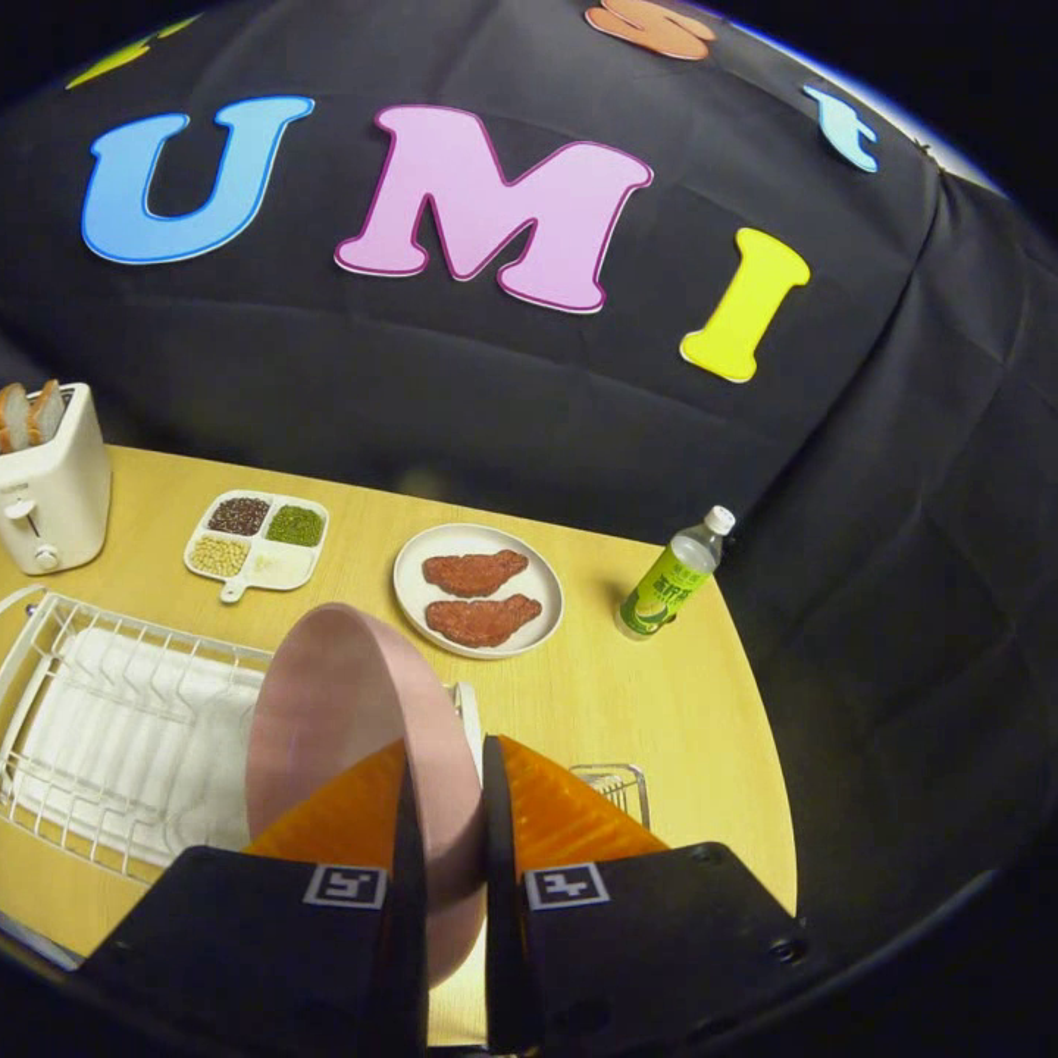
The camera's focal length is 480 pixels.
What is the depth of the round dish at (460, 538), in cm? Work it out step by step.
Physical size ≈ 19.5 cm
Opposite edges: (396, 591), (562, 591)
Apparent size = 562 - 396 = 166 px
Distance from the camera = focal length × physical size / apparent size = 480 × 19.5 / 166 = 56.4 cm
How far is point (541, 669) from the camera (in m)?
0.494
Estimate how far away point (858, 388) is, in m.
0.635
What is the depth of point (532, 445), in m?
0.718
